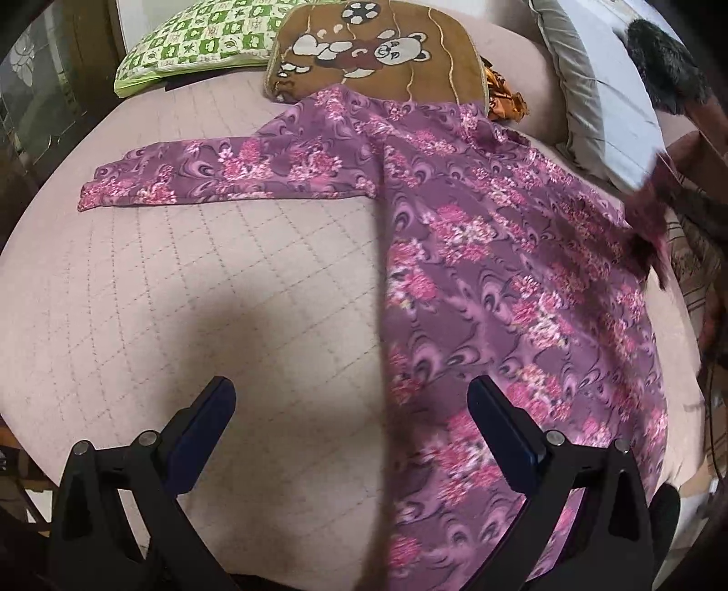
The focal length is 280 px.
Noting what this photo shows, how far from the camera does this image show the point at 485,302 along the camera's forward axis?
0.640ft

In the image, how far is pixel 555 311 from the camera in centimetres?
19.3

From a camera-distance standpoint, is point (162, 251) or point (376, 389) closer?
point (376, 389)

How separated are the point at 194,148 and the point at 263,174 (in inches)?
3.25

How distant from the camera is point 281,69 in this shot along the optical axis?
31.5 cm

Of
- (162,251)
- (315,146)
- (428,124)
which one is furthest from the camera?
(428,124)

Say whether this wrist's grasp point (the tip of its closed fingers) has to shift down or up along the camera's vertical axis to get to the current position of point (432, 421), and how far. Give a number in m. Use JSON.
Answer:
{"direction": "down", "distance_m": 0.030}

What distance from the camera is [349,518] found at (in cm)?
12.0

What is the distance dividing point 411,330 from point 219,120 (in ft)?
1.231

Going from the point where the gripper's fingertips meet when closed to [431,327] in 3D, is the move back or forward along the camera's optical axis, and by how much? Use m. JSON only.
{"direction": "forward", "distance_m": 0.039}

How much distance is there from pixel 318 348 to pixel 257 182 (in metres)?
0.160

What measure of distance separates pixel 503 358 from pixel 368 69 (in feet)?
1.427

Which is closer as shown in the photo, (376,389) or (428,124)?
(376,389)

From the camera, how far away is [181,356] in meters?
0.157

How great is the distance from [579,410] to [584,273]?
165 millimetres

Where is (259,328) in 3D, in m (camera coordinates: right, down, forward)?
(-0.059, 0.020, 0.174)

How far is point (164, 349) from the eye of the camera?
157 millimetres

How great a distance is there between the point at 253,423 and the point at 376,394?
0.244ft

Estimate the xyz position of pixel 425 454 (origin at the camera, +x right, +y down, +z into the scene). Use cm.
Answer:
(3.7, 7.9, 12.1)

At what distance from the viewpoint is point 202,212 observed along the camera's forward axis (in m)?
0.220

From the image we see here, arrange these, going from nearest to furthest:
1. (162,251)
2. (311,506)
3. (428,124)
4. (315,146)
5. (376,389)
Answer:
(311,506) < (376,389) < (162,251) < (315,146) < (428,124)

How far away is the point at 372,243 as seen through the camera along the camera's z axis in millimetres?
219

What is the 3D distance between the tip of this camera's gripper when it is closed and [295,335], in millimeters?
57

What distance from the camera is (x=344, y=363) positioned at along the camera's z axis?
0.168 m

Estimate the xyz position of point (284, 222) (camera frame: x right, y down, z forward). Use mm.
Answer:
(-56, -62, 222)

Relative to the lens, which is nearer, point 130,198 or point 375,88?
point 130,198

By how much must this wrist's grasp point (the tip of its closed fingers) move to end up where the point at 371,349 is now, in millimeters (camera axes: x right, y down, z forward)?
(13, -2, 44)
